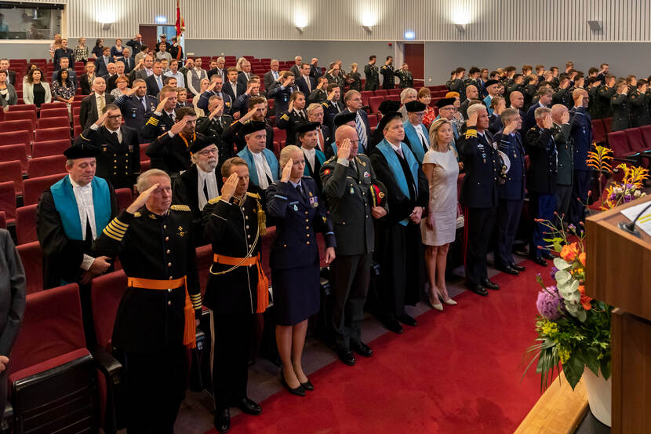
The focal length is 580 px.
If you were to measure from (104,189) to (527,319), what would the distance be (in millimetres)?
3191

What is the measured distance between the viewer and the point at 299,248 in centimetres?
334

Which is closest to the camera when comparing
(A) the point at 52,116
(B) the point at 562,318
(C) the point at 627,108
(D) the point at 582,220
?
(B) the point at 562,318

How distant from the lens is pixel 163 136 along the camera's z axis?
4.67m

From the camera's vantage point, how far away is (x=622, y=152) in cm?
868

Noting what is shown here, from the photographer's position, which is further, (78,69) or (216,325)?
(78,69)

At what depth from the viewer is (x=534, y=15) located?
15.7 m

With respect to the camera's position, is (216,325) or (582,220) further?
(582,220)

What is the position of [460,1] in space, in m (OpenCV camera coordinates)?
(3.97, -6.36, 17.03)

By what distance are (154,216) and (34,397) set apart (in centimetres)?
98

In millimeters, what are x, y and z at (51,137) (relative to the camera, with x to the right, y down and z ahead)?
(-3333, -963, 7023)

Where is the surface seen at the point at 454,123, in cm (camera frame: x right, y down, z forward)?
(134, -97, 601)

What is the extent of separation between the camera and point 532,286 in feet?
16.9

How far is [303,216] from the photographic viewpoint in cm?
338

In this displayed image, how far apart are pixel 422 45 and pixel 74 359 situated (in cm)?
1767

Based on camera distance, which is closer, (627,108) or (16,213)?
(16,213)

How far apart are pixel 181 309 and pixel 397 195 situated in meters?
1.93

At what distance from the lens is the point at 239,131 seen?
5.30 m

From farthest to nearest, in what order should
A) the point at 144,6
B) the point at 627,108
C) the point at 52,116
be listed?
the point at 144,6 > the point at 627,108 > the point at 52,116

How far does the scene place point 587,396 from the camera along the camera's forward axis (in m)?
1.96

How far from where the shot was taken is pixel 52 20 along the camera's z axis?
16703 millimetres

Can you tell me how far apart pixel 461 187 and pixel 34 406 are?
3718 millimetres

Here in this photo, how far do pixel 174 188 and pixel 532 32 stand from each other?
14466 mm
